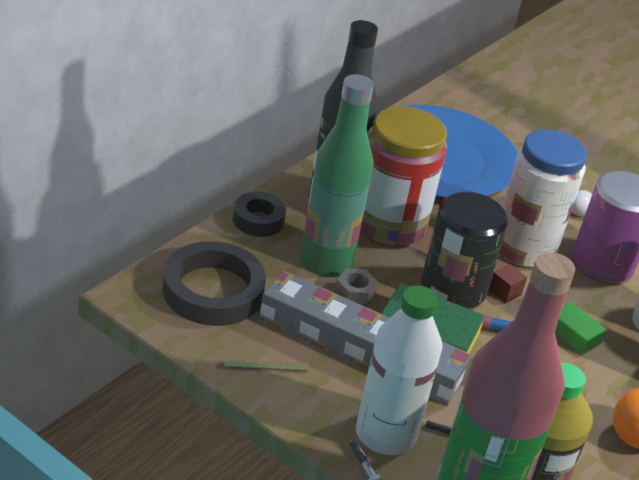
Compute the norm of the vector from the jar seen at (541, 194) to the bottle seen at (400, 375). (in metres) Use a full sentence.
As the crow flies, the jar seen at (541, 194) to the bottle seen at (400, 375) is 0.34 metres.
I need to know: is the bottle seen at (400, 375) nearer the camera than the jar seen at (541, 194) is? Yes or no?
yes
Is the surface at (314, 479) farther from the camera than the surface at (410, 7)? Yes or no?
no
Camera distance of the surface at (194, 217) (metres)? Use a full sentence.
As far as I can tell, the surface at (194, 217) is 1.97 metres from the camera.
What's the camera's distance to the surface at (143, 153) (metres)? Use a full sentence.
The surface at (143, 153) sits 1.77 metres from the camera.
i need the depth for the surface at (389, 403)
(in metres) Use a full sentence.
In camera coordinates, the surface at (389, 403) has a depth of 1.09 metres.
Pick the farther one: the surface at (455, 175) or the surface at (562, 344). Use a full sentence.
In terms of distance to the camera, between the surface at (455, 175) and the surface at (562, 344) the larger belongs to the surface at (455, 175).
